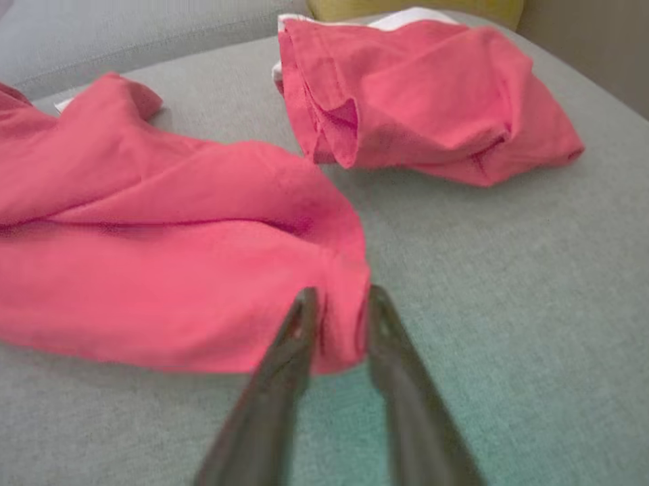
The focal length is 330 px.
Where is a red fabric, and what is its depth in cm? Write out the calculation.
Position in the image: (421, 96)
Edges: (282, 82), (567, 116)
Apparent size = sqrt((567 - 282)^2 + (116 - 82)^2) = 287 px
Real size: about 16.2 cm
Depth = focal length * real size / apparent size = 330 * 16.2 / 287 = 18.6 cm
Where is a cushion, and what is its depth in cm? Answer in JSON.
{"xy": [574, 277], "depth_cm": 16.0}
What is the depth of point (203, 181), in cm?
14.6
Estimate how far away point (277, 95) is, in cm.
25.1
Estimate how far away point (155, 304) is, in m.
0.13
